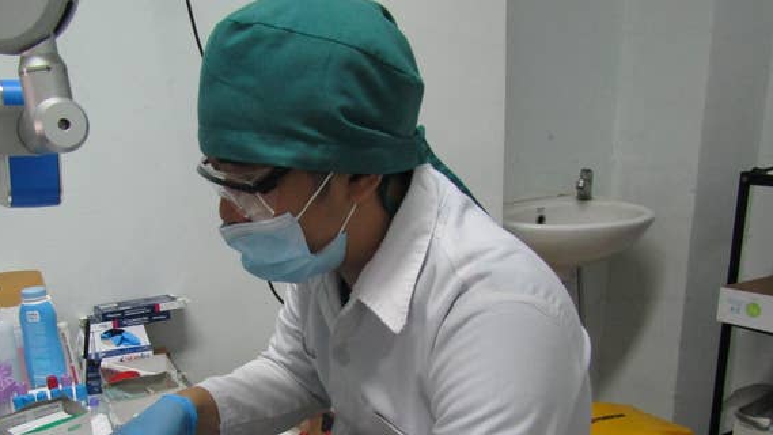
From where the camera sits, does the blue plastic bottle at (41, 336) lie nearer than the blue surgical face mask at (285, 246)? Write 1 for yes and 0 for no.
0
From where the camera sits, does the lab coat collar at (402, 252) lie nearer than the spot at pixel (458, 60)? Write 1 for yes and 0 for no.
1
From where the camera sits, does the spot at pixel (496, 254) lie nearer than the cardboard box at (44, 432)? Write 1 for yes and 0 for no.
1
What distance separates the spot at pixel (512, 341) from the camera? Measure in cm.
Maybe 62 cm.
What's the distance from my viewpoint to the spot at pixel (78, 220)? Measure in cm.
Its depth is about 125 cm.
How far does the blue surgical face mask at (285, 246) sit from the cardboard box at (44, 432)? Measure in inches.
Close to 14 in.
